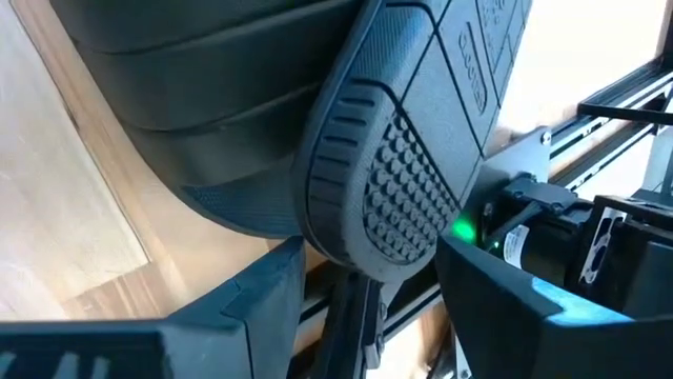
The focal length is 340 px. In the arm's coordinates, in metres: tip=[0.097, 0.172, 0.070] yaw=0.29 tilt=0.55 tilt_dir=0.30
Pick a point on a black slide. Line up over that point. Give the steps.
Black slide: at (400, 179)
Going straight down, the gripper lands at: (376, 249)
Offset right in the image: about 0.004 m
Offset up in the image: about 0.025 m
Image right, in the arm's axes = (cos(yaw), sin(yaw)) = (cos(0.29), sin(0.29)) = (0.958, 0.286)
Image up, in the arm's axes = (-sin(yaw), cos(yaw)) = (-0.286, 0.958)
Move = offset right * image right + offset up * image up = 0.004 * (0.958, 0.286) + 0.025 * (-0.286, 0.958) = (-0.003, 0.025) m
Goal = tip + move = (0.097, 0.172) + (-0.003, 0.025) = (0.094, 0.197) m
Length of the move = sqrt((-0.003)^2 + 0.025^2) = 0.025 m
Lined up to begin with (within 0.02 m)? 0.025 >= 0.02, so no
